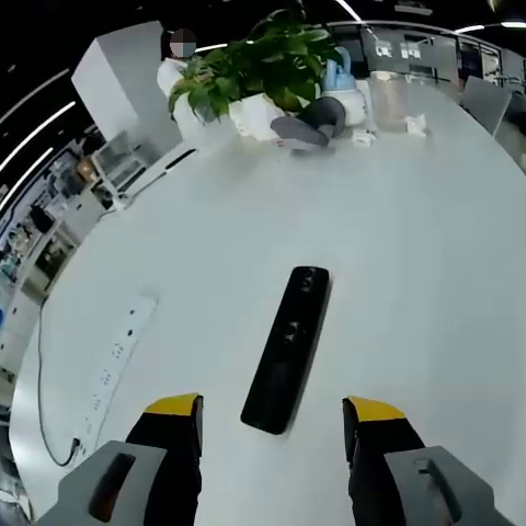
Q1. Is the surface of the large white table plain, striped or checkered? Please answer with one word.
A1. Plain

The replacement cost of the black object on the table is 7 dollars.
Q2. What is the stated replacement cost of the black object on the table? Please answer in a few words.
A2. 7 dollars

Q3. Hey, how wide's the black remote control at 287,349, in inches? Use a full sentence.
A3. To fit around the black remote control at 287,349, the fingers should spread 1.6 inches.

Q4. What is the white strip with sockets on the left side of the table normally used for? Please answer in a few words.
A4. Supplying electricity to several devices

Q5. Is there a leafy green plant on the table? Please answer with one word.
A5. Yes

